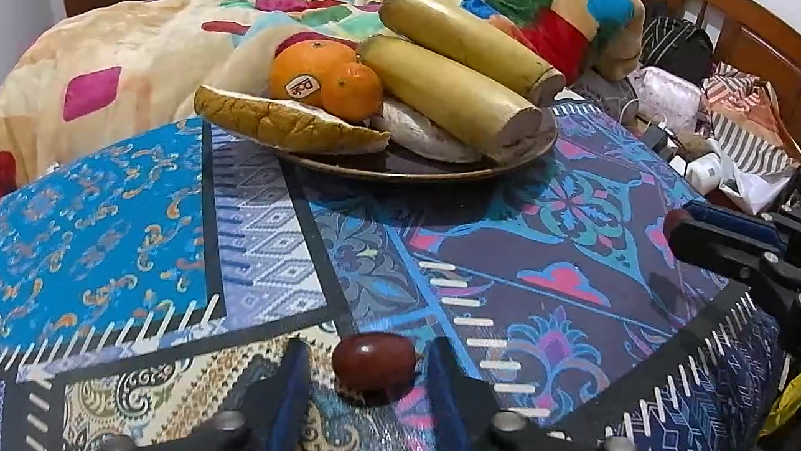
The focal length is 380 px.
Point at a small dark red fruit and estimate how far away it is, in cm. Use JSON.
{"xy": [367, 362], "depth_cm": 11.1}
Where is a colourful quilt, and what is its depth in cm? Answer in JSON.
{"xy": [114, 73], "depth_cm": 38.8}
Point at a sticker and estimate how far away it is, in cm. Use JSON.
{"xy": [301, 87], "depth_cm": 20.3}
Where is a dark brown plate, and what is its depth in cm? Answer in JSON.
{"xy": [394, 163], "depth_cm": 19.6}
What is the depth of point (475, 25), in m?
0.178
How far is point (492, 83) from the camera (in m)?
0.164
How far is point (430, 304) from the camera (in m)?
0.143
